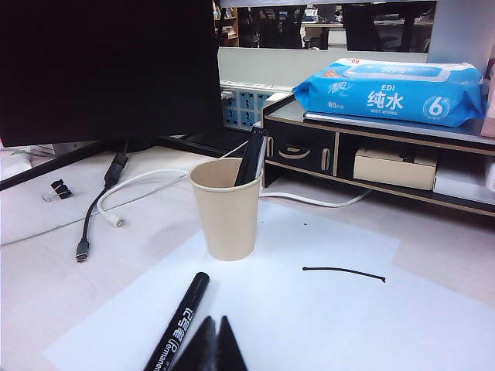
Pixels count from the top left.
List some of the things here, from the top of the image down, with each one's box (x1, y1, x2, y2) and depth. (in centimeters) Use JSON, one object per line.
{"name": "black computer monitor", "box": [0, 0, 223, 146], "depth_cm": 53.3}
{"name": "blue wet wipes pack", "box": [292, 58, 486, 127], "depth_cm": 36.1}
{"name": "blue power strip", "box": [222, 90, 273, 131], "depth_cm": 73.6}
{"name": "black USB cable", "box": [76, 140, 128, 263], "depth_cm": 54.7}
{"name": "beige cardboard box", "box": [353, 143, 437, 190], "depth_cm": 40.9}
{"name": "white box", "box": [433, 152, 495, 205], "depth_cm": 39.8}
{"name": "beige paper cup", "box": [189, 158, 261, 260], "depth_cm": 34.2}
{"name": "white charging cable", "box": [97, 168, 189, 227], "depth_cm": 44.5}
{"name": "black binder clip", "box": [43, 179, 72, 203], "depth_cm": 50.7}
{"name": "white paper sheet", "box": [44, 202, 495, 371], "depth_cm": 33.2}
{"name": "black marker pen", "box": [144, 272, 210, 371], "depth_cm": 25.8}

